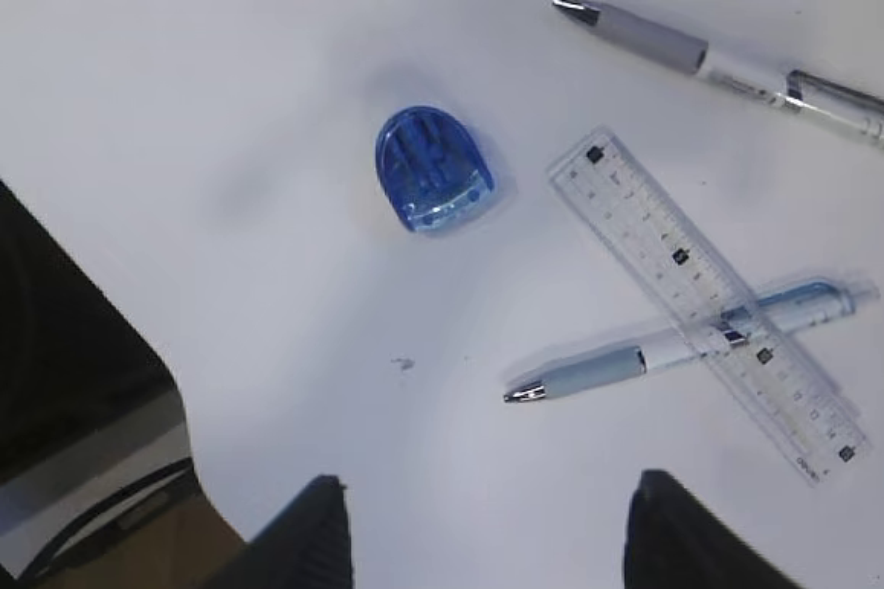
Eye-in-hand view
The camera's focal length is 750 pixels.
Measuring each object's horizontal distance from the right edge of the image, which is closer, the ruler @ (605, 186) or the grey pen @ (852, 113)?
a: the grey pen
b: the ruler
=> a
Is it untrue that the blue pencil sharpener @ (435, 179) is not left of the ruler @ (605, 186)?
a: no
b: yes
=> b
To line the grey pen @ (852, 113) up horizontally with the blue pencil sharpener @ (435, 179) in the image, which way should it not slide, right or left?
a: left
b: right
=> b
